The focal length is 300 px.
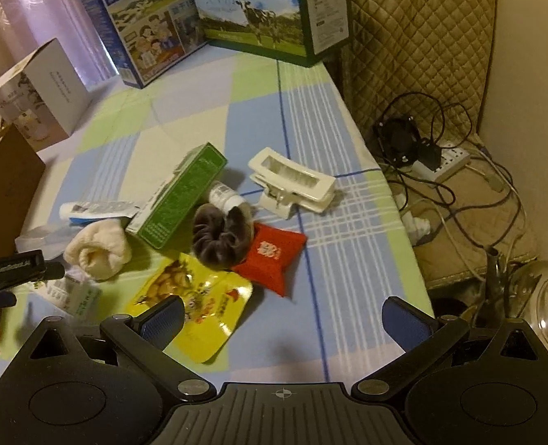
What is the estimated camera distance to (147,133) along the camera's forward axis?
42.0 centimetres

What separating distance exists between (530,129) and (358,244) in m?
0.593

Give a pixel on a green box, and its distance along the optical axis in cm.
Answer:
(181, 196), 27.7 cm

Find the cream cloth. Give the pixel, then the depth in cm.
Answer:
[97,249], 27.1 cm

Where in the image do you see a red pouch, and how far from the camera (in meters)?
[271,257], 0.244 meters

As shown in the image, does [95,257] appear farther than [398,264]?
Yes

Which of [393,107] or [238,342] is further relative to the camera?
[393,107]

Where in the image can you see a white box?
(41,93)

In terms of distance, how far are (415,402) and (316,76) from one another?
444mm

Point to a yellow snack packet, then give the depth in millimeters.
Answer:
(198, 306), 247 millimeters

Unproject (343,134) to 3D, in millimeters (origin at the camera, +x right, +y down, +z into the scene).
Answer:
(79, -101, 339)

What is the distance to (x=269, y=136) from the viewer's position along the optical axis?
1.179 ft

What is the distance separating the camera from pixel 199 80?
18.75 inches

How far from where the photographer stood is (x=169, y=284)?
253mm

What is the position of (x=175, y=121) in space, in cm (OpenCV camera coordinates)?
(-14.6, -14.9, 42.1)

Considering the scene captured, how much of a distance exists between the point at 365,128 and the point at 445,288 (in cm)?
41.4

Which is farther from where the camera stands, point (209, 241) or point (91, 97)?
point (91, 97)

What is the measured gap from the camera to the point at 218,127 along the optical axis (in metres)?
0.390

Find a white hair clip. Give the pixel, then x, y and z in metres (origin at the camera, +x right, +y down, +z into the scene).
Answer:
[292,184], at (0.017, -0.035, 0.280)

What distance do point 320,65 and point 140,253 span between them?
373 mm

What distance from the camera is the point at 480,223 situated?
1.855 ft

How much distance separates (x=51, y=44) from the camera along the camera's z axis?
1.307ft

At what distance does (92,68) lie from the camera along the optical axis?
129.0cm
